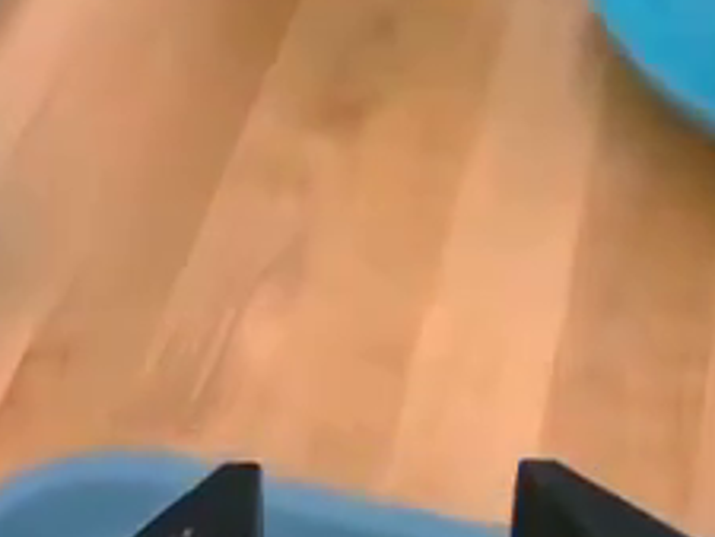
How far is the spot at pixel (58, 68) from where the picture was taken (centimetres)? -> That's 46.1 cm.
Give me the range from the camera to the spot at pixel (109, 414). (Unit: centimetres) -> The spot at pixel (109, 414) sits about 35.1 cm away.
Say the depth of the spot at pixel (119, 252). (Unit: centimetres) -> I'd say 39.4 cm.
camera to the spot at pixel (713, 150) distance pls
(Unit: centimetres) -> Roughly 38.7 cm from the viewpoint.
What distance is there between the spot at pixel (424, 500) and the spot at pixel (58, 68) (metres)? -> That's roughly 0.265 m.
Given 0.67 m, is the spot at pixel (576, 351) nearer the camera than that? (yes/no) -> Yes
